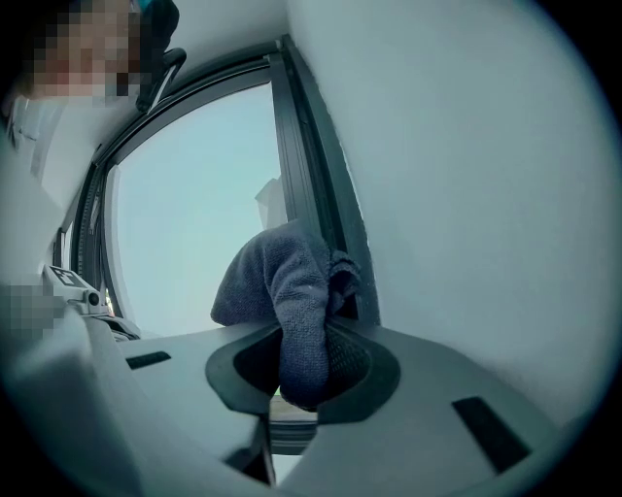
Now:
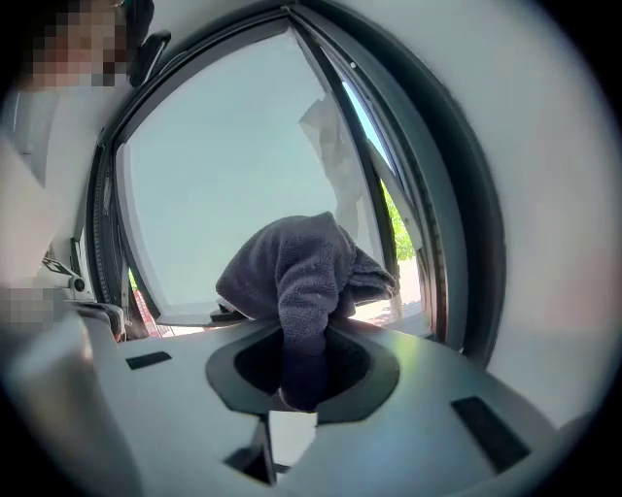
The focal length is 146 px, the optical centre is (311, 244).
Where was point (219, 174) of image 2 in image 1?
[186, 230]
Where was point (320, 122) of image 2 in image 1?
[270, 200]
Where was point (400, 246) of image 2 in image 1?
hidden
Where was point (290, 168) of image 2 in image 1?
[244, 240]
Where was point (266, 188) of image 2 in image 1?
[223, 255]
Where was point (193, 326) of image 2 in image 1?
hidden
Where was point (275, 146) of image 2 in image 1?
[235, 214]
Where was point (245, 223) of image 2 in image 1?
[203, 282]
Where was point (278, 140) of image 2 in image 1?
[238, 209]
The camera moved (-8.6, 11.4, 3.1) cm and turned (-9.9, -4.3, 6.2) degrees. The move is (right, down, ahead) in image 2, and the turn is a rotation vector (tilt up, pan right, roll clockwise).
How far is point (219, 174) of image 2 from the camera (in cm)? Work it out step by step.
Match in image 1: (186, 230)
Lens distortion: too large to triangulate
Estimated depth ≈ 30.6 cm
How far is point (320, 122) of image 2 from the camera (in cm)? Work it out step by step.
Match in image 1: (270, 200)
Lens distortion: too large to triangulate
Estimated depth ≈ 23.2 cm
